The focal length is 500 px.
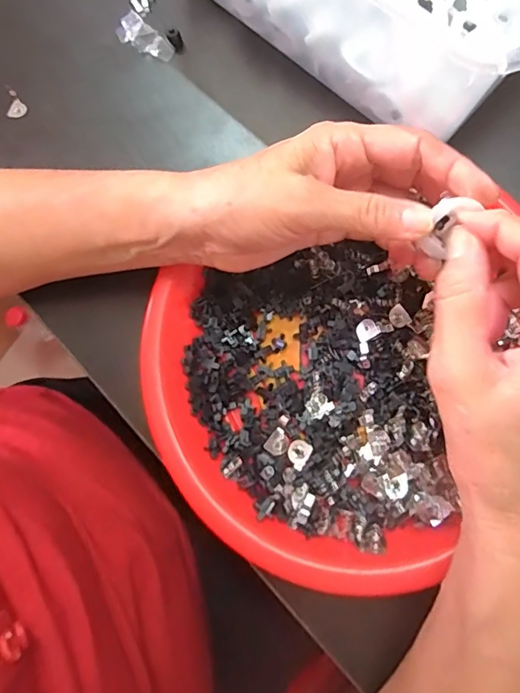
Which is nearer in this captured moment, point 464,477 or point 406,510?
point 464,477

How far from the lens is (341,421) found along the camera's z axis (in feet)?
0.946

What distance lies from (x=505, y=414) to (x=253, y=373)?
0.151m

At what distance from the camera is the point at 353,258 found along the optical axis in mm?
284

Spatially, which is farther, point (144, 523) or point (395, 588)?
point (144, 523)

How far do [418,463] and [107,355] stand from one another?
0.186 meters

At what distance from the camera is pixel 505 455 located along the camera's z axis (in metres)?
0.187

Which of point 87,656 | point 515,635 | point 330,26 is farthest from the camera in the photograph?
point 87,656

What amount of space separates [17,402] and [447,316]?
1.173 feet

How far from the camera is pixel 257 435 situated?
0.297m

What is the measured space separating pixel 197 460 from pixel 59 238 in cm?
13.4

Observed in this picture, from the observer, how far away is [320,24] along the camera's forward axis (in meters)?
0.262

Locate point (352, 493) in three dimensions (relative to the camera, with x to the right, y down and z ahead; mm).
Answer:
(50, 69, 282)

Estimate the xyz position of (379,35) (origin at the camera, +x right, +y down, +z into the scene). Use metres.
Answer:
(0.068, -0.179, 0.248)

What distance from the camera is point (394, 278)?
28.2 cm

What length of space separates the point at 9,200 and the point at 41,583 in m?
0.197

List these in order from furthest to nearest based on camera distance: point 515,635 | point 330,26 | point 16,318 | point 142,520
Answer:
1. point 16,318
2. point 142,520
3. point 330,26
4. point 515,635

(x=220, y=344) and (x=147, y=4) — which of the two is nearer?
(x=220, y=344)

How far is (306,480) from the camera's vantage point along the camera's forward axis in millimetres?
287

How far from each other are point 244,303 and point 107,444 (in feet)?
0.668

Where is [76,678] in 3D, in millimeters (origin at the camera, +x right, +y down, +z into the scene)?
(-82, 148, 308)

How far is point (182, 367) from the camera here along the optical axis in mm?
297

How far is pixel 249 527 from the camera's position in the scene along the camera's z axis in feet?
0.927
